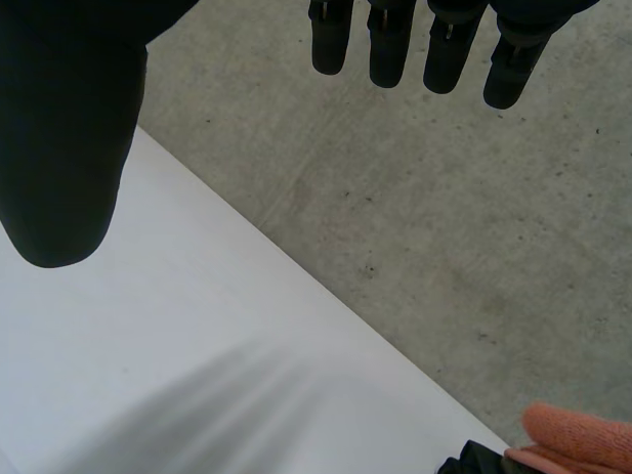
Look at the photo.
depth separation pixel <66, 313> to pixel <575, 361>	312 millimeters
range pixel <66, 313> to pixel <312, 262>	471 millimeters
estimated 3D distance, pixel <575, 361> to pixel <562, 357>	18 millimeters
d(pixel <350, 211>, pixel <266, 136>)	213 millimeters
